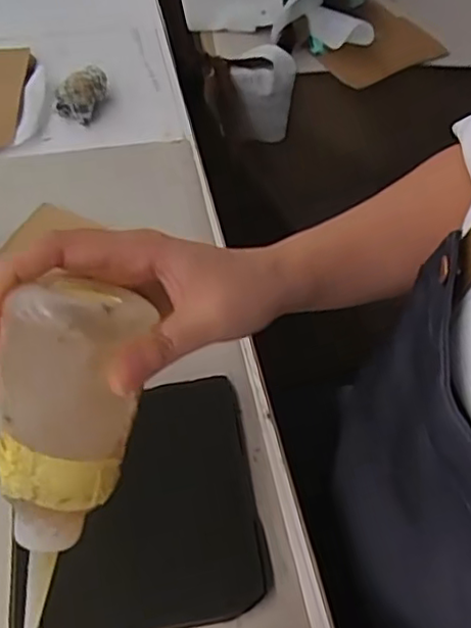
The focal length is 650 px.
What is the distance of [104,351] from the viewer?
0.867 feet

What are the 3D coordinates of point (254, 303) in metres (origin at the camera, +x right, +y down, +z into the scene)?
(0.010, -0.005, 0.324)

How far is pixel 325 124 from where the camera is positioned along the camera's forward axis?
69.9 centimetres

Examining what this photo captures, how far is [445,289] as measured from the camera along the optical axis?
12.17 inches

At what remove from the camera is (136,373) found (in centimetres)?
27.7

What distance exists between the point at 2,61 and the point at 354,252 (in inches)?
16.78

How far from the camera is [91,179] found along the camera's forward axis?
0.532 metres

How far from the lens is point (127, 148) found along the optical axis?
0.552 meters

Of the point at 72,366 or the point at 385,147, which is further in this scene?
the point at 385,147

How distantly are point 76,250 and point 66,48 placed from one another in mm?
426

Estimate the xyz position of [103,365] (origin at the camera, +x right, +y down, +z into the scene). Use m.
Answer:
(-0.053, 0.020, 0.265)

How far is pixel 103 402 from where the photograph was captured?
10.78 inches

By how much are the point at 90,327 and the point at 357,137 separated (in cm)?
54.4

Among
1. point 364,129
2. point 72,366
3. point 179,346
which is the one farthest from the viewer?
point 364,129

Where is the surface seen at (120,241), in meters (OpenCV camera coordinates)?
(-0.053, -0.034, 0.298)

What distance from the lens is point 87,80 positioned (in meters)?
0.558

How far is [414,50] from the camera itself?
0.685 metres

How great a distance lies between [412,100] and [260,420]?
45.4 centimetres

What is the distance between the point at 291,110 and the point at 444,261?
43.9 centimetres

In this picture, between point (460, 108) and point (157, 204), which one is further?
point (460, 108)

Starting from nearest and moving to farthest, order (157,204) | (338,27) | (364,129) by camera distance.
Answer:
(157,204) → (338,27) → (364,129)

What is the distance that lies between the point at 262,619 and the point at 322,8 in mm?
577
